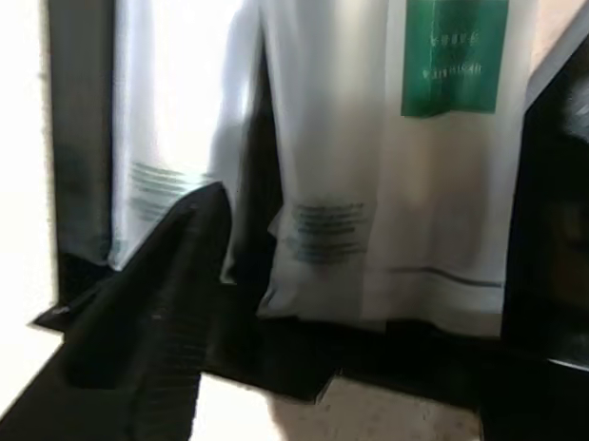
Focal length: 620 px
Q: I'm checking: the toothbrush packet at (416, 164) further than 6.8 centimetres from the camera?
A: Yep.
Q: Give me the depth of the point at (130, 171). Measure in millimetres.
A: Roughly 191 millimetres from the viewpoint.
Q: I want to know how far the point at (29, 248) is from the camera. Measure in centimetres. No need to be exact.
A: Its depth is about 24 centimetres.
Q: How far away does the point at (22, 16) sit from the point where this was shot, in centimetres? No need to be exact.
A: That's 21 centimetres.
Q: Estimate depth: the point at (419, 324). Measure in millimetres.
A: Roughly 184 millimetres.
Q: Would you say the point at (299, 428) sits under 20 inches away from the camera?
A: Yep.
